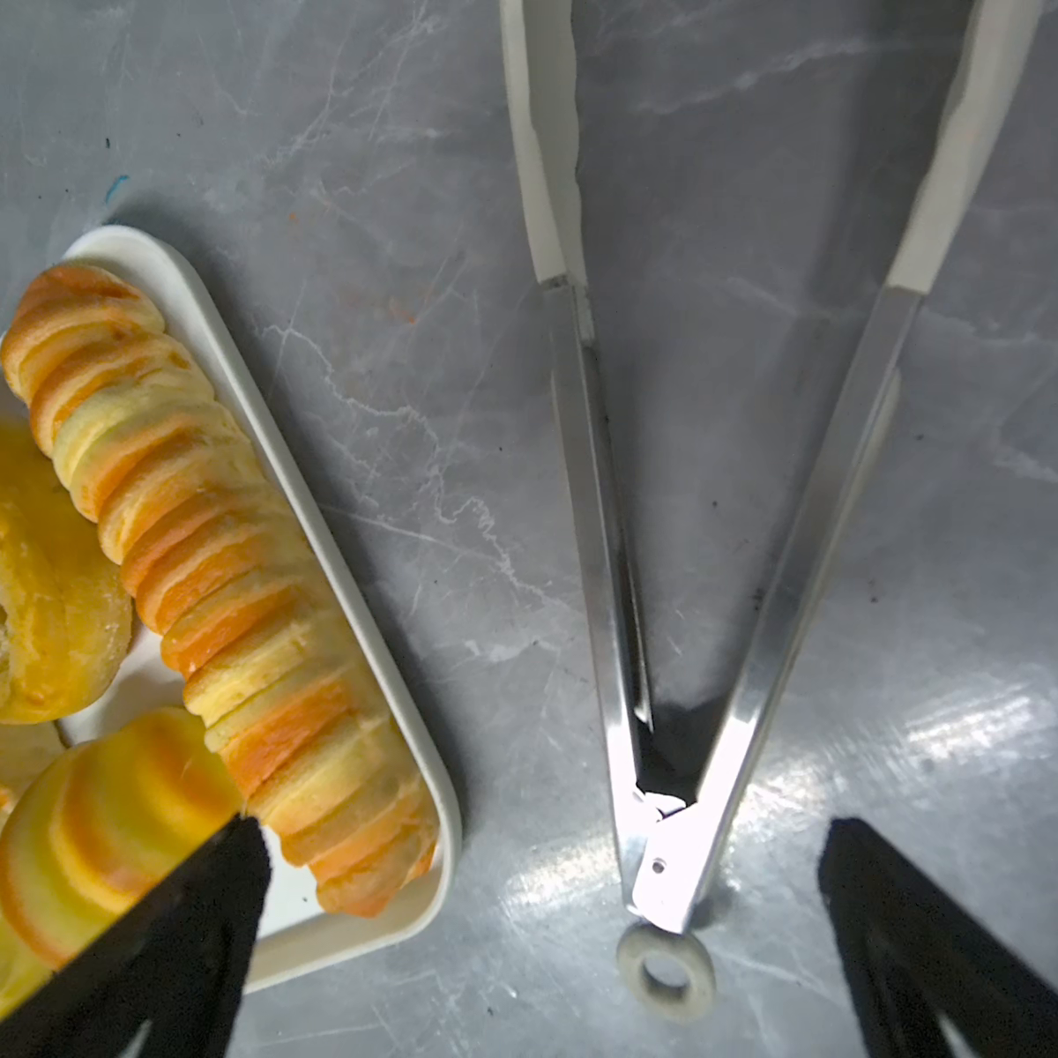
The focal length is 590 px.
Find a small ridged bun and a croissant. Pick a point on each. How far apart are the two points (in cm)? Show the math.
Small ridged bun: pixel (3, 570), depth ~ 17.0 cm
Croissant: pixel (157, 465), depth ~ 16.1 cm
Gap in the image plane ~ 5.7 cm
Depth gap = 17.0 - 16.1 = 0.9 cm
Straight-line distance = sqrt(gap in the image plane**2 + depth gap**2) = sqrt(5.7**2 + 0.9**2) = 5.8 cm
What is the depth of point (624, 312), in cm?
14.3
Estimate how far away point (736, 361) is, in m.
0.14
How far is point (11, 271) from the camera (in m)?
0.22
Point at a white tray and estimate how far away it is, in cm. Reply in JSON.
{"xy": [309, 938], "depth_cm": 19.8}
